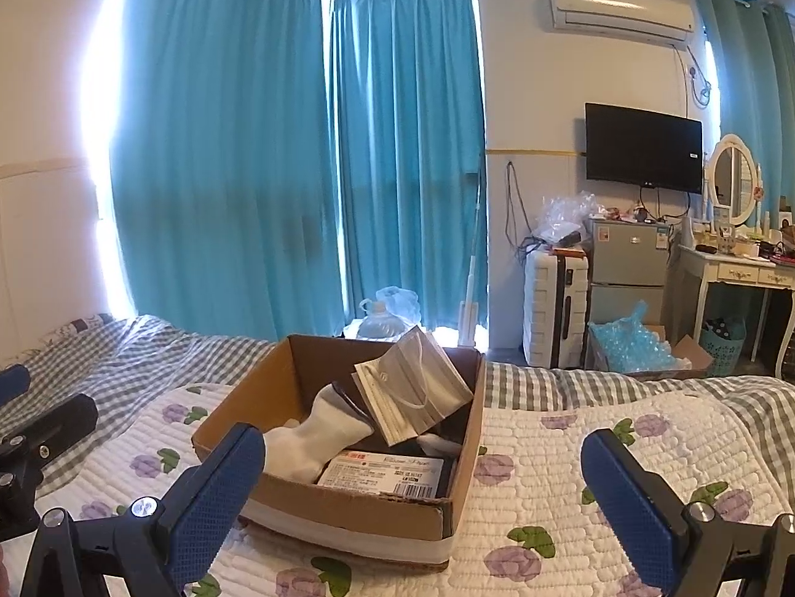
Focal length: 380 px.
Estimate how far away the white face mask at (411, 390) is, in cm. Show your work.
True size ≈ 8.2 cm
Edge pixels: (386, 352), (434, 425)
Apparent size = √((434 - 386)² + (425 - 352)²) = 87 px
Distance = focal length · true size / apparent size = 380 · 8.2 / 87 = 35.8 cm
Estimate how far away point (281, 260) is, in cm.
173.4
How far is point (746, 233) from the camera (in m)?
1.528
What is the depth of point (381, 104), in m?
2.031
